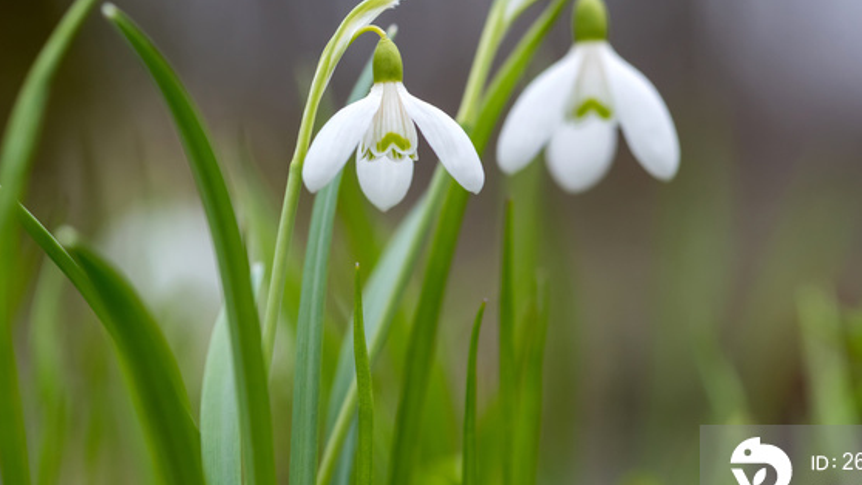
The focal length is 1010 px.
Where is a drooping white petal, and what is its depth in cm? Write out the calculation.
Position in the image: (643, 118)
Opposite edges: (607, 44), (671, 176)
Size in the image = sqrt((671 - 607)^2 + (176 - 44)^2) = 147 px
Physical size: about 2.2 cm
Distance from the camera = focal length * physical size / size in the image = 1010 * 2.2 / 147 = 15.1 cm
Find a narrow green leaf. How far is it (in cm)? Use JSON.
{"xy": [507, 383], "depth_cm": 14.9}
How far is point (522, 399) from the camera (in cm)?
15.1
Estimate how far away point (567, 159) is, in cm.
17.6
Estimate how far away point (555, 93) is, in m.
0.156
